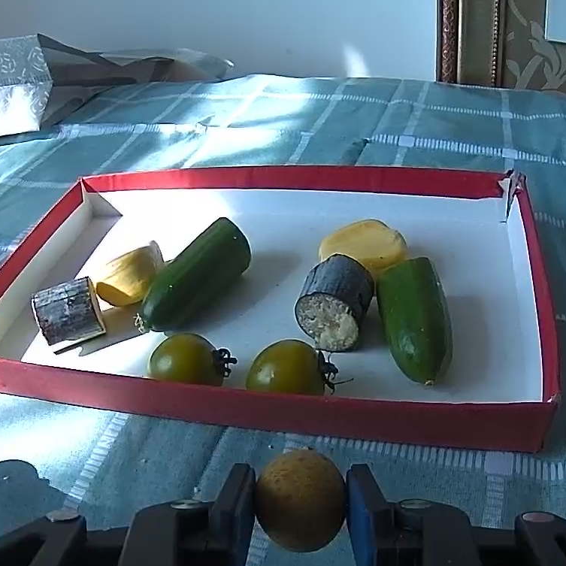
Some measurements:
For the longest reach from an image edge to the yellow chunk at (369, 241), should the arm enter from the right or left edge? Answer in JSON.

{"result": "left"}

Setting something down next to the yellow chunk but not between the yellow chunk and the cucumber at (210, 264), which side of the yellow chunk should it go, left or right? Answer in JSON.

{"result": "right"}

